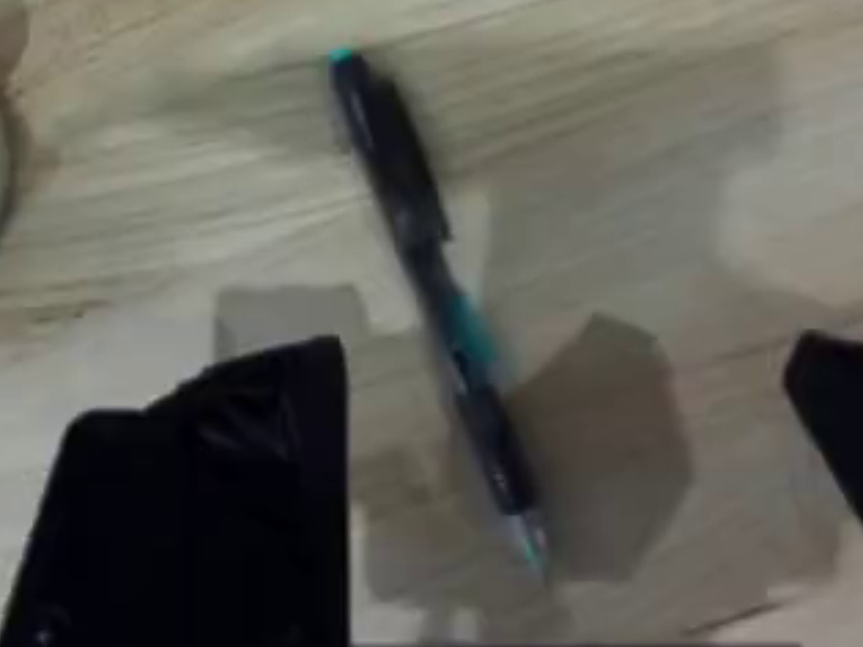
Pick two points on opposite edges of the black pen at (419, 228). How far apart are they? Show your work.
Physical span ≈ 14.3 cm
Opposite edges: (349, 50), (547, 550)
Span in pixels = √((547 − 349)² + (550 − 50)²) = 538 px
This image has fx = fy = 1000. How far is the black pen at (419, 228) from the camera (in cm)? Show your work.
Distance from the camera = focal length × physical span / span in pixels = 1000 × 14.3 / 538 = 26.6 cm
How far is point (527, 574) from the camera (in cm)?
26.8
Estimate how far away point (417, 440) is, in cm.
26.9
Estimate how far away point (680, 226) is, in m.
0.27
